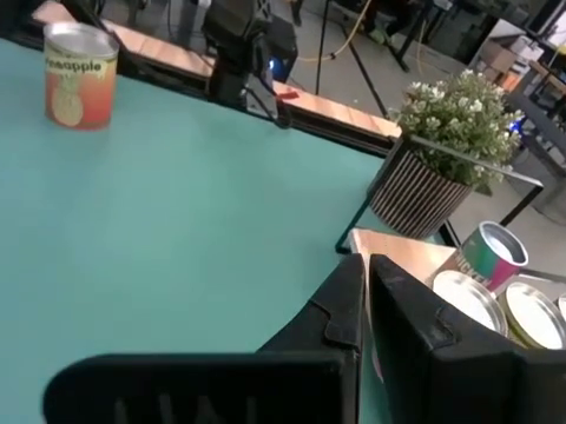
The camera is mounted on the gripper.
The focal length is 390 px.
The can @ [80, 77]: how long, in centimeters? Answer: 11.4
What distance is the can @ [80, 77] from the camera at, in centimeters? Answer: 39.4
